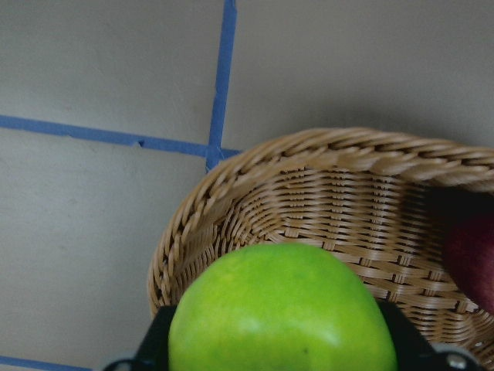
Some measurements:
Input: pointing at the dark purple apple: required horizontal and vertical move
Tell me briefly.
Output: 14.2 centimetres to the right and 0.5 centimetres up.
Input: how far forward along the gripper's pointing direction is the dark purple apple relative to the finger tips
Tell me briefly.
Output: Approximately 9.2 centimetres.
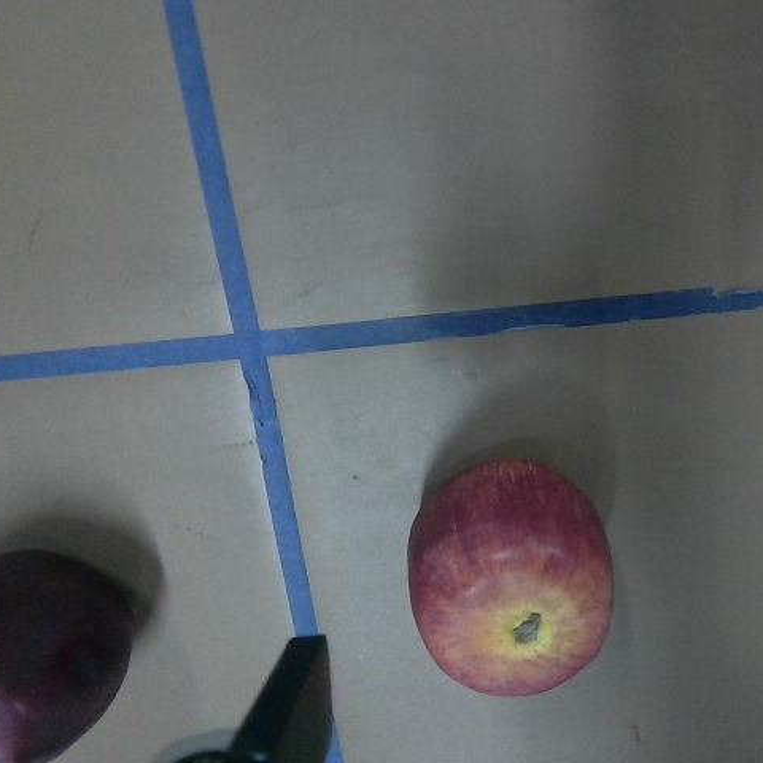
Input: how far forward along the gripper's pointing direction is the dark purple apple at (54,619) relative to the finger tips
Tell me briefly.
Output: Approximately 9.6 centimetres.
